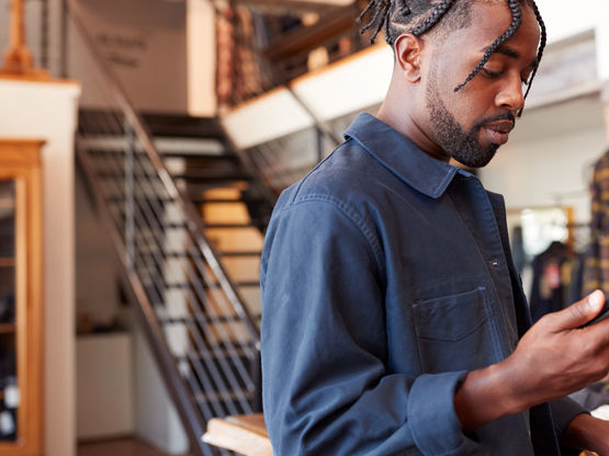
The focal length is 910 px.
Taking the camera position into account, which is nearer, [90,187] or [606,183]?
[606,183]

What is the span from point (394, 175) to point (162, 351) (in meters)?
4.18

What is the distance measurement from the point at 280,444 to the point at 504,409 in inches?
9.2

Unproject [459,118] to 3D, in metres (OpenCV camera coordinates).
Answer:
(0.19, -0.13, 1.09)

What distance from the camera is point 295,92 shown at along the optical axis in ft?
22.0

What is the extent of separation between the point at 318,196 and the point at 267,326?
16cm

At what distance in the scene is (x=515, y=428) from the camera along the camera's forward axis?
1.07m

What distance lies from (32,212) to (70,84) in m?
1.03

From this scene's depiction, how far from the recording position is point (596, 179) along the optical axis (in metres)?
4.28

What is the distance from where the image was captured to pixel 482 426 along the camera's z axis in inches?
40.6

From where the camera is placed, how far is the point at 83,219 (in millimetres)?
9476

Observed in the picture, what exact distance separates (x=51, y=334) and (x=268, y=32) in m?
4.14

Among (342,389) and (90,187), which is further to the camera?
(90,187)

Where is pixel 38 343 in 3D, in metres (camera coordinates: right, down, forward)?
(-1.63, 0.72, 5.78)

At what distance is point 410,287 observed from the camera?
1007mm

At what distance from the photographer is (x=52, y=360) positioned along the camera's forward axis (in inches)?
246

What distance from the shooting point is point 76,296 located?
941cm

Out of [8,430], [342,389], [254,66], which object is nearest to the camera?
[342,389]

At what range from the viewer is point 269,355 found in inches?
39.4

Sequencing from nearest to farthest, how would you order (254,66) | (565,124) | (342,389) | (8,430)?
(342,389), (8,430), (565,124), (254,66)

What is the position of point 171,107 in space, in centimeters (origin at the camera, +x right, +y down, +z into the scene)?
(-158, -144, 1108)

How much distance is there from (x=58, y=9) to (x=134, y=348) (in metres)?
3.75
